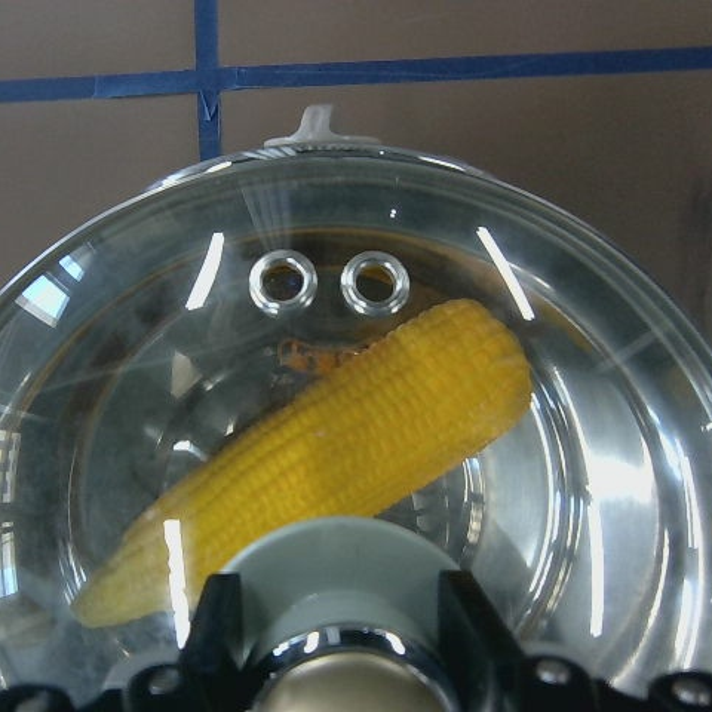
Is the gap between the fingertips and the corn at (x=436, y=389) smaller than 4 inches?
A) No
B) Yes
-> B)
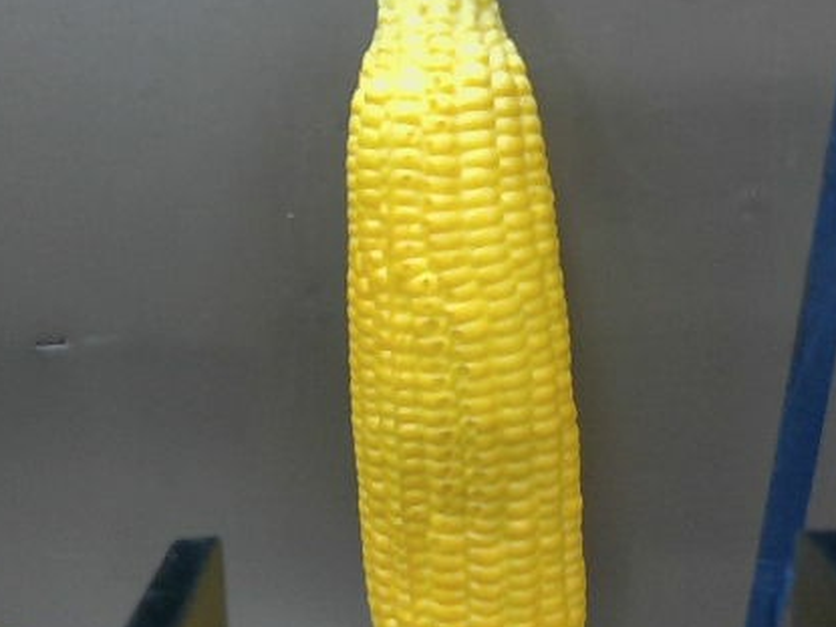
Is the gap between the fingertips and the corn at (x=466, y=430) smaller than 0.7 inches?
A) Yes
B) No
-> B)
